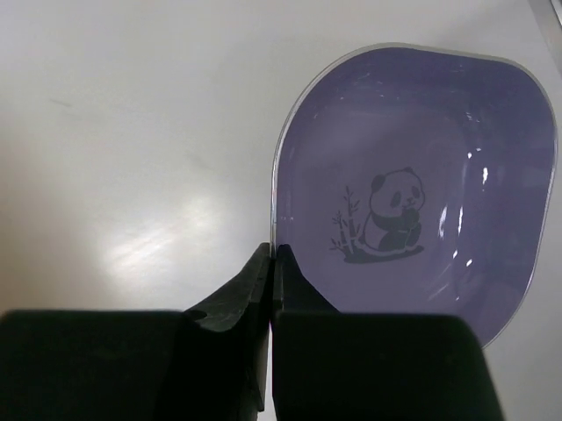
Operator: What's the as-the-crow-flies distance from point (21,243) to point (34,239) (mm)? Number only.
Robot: 9
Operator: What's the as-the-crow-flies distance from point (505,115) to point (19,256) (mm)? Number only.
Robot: 320
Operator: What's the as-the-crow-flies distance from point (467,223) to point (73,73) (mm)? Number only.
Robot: 269
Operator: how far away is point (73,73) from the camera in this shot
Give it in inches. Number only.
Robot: 8.8
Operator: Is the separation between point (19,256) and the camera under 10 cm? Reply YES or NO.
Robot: NO.
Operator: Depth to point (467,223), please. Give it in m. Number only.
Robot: 0.208
